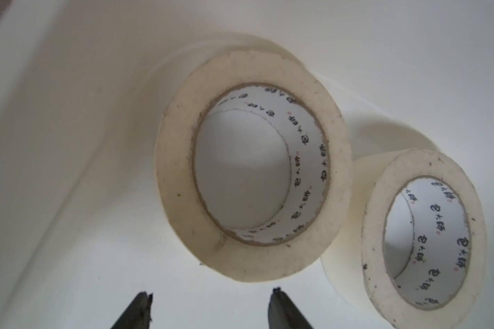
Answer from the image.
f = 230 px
If you want to line up with the art tape roll at (415, 216), is it a left or a right move? -> right
tcp to the art tape roll at (415, 216) along the approach axis, how far
I need it in cm. Roughly is fine. Leave out the unit. -> 9
